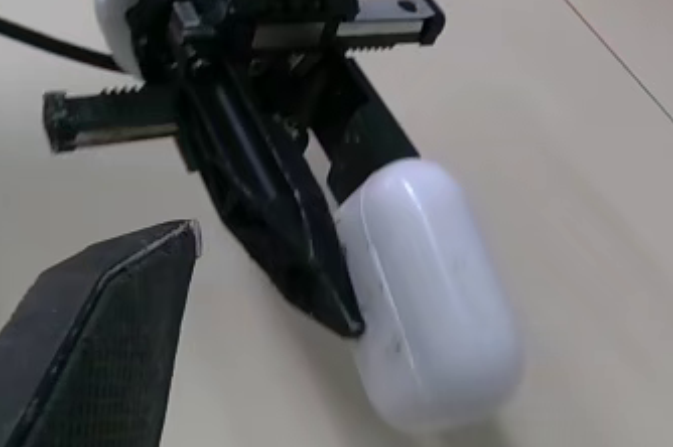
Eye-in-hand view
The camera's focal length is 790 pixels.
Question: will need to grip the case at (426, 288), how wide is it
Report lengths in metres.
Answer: 0.027m

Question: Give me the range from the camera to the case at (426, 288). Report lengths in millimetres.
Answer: 150mm

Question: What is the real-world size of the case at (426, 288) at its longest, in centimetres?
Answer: 5.4cm

